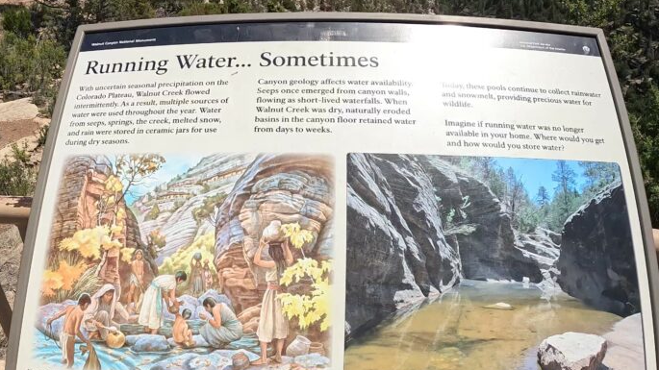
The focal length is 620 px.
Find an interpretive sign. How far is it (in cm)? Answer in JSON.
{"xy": [340, 226], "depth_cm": 91.4}
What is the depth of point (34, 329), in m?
0.968
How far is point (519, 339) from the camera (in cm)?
90.8
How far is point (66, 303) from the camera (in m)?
0.961
